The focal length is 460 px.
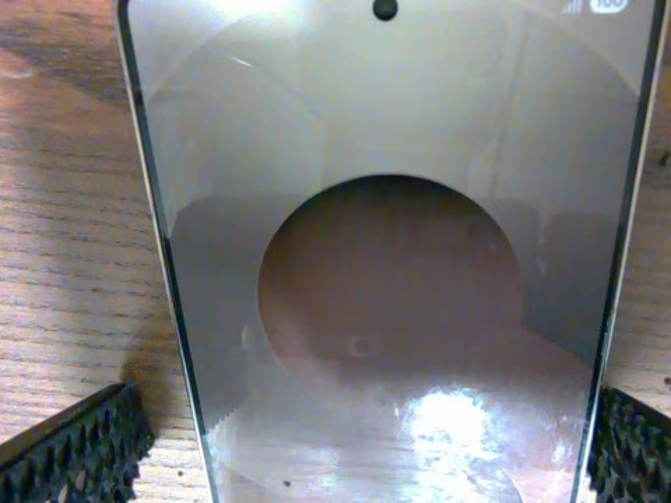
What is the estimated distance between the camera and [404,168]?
7.4 centimetres

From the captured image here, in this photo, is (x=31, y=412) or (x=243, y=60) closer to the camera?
(x=243, y=60)

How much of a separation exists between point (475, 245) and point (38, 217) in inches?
3.17

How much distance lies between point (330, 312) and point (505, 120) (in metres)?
0.045

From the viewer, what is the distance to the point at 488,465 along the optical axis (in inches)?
3.70

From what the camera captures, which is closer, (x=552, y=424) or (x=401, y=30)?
(x=401, y=30)

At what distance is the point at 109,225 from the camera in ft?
0.290

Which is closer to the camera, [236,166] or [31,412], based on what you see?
[236,166]

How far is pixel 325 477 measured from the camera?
9.8cm

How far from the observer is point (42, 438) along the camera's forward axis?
73 millimetres

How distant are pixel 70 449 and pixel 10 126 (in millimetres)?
55

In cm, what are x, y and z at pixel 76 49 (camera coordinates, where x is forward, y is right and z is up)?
(7.8, -4.2, 3.3)

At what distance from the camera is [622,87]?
2.64 inches

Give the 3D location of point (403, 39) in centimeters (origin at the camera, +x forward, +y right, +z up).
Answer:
(6.7, 1.0, 3.2)

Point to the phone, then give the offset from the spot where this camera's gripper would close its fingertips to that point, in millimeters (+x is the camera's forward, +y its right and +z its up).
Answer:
[386, 281], offset (-13, 2, 28)

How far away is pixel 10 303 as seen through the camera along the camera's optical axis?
0.096 meters

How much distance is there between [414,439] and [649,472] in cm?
4.2

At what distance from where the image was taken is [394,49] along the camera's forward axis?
6.7 cm
